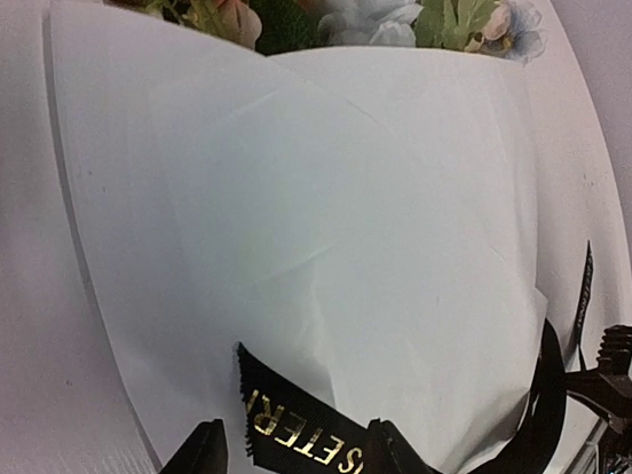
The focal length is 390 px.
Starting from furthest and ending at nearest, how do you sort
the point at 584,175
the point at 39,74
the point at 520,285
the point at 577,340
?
the point at 584,175 > the point at 577,340 > the point at 520,285 > the point at 39,74

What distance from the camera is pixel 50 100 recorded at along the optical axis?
127 mm

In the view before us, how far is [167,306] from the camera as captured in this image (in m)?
0.14

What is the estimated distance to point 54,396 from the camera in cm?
11.6

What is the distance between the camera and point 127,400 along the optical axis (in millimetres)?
131

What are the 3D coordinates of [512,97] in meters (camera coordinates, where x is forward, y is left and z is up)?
(0.180, -0.105, 0.073)

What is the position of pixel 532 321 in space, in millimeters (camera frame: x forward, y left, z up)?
(201, -127, -49)

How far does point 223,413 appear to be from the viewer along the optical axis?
0.14m

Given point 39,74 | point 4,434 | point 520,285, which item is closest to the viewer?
point 4,434

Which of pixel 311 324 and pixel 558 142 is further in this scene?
pixel 558 142

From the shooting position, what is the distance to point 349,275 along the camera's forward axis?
0.433ft

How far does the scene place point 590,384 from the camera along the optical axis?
240 millimetres

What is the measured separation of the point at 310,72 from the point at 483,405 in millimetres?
175

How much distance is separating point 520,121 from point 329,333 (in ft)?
0.51

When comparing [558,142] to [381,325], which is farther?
[558,142]

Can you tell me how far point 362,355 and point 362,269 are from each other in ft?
0.10

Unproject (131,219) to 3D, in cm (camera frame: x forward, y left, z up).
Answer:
(13.9, 7.1, 0.7)

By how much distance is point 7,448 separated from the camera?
101 mm

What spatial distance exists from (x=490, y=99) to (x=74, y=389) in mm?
216

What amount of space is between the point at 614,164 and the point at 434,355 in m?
0.55

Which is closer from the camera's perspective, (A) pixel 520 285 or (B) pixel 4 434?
(B) pixel 4 434

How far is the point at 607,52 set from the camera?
1.449 ft

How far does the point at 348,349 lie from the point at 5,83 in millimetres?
175
